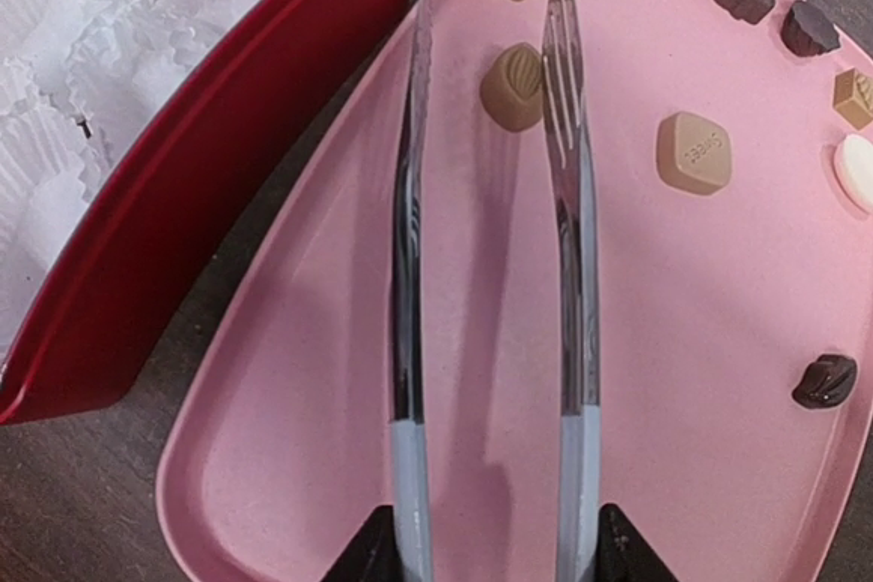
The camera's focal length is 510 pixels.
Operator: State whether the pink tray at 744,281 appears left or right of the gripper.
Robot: Right
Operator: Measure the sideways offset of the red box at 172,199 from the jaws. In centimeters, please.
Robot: Left 7.1 cm
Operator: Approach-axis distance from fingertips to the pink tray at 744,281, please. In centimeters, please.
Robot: 8.6 cm
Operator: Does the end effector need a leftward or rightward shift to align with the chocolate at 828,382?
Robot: Right
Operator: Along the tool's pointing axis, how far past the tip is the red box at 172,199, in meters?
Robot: 0.030 m
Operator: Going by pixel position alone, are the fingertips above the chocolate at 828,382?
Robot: No
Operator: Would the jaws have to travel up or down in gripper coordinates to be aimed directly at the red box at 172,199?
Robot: Up
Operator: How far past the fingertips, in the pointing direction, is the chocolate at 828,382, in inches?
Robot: 2.4 in
